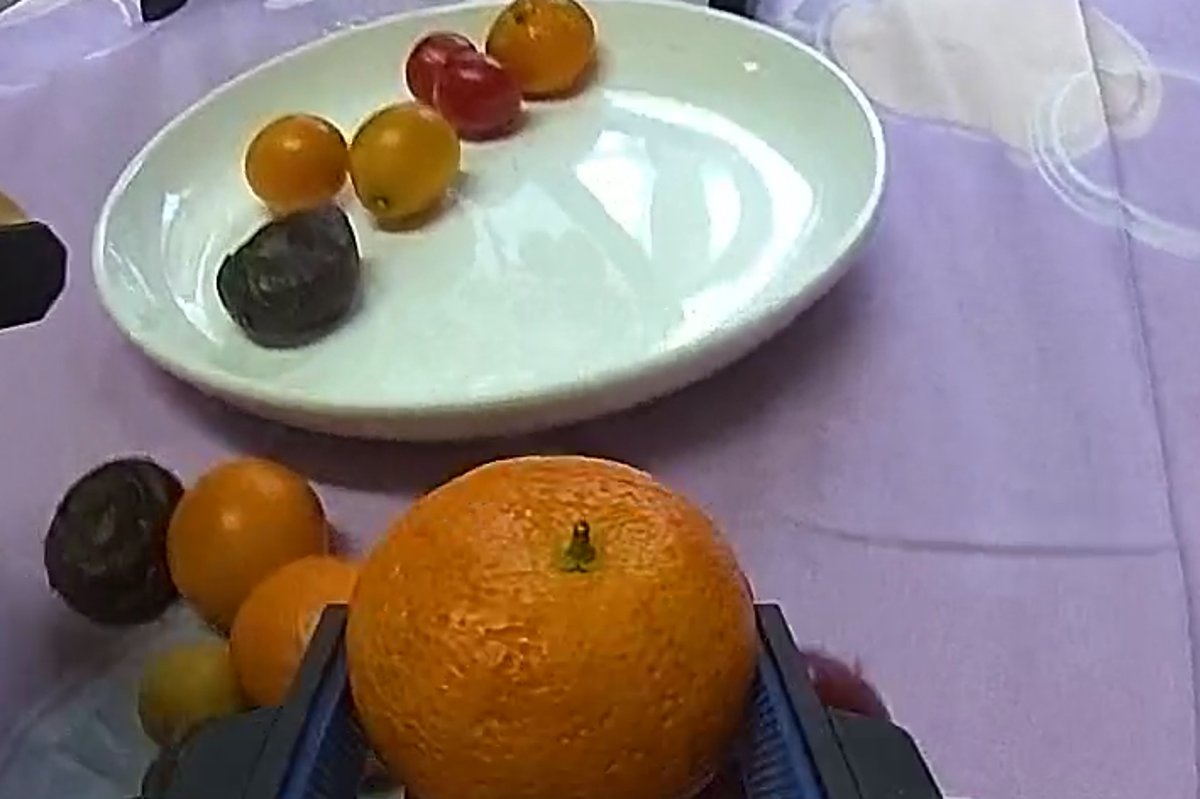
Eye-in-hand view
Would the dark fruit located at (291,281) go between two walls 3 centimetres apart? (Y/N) N
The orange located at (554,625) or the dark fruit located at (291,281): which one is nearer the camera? orange
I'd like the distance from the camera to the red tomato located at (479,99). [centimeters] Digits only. 37.6
